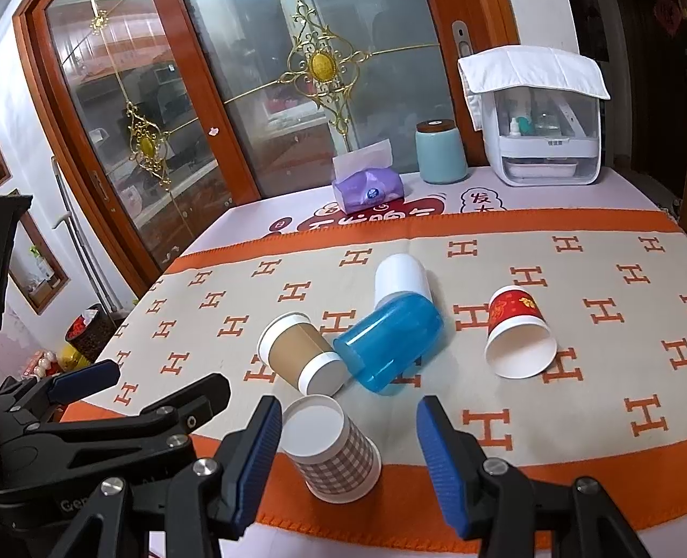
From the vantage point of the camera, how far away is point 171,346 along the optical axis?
0.498m

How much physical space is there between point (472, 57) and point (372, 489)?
0.709m

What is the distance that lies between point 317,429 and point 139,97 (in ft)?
4.163

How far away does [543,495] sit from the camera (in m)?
0.061

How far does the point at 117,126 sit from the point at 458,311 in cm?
156.8

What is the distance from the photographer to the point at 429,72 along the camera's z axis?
2.250ft

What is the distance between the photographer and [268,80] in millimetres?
765

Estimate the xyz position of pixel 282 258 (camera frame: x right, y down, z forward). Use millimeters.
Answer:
(-115, -41, 621)

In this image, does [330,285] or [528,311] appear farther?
[330,285]

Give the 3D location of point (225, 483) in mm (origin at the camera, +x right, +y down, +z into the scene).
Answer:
(-31, 52, 69)

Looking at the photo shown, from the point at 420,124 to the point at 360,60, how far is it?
0.783 feet

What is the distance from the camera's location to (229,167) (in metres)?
0.929

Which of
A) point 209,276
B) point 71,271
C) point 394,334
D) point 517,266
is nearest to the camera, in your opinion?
point 394,334

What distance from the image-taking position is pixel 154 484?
0.222 feet

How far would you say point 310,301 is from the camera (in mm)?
485

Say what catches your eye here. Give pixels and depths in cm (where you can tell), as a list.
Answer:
- white appliance (546, 125): 52.6 cm
- blue plastic cup (390, 340): 31.1 cm
- white cup (401, 275): 38.3 cm
- red paper cup (519, 332)
- teal canister (441, 152): 66.3 cm
- brown-sleeved cup (302, 348): 32.7 cm

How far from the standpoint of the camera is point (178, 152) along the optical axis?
1.045 m

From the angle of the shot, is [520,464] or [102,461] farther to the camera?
[520,464]
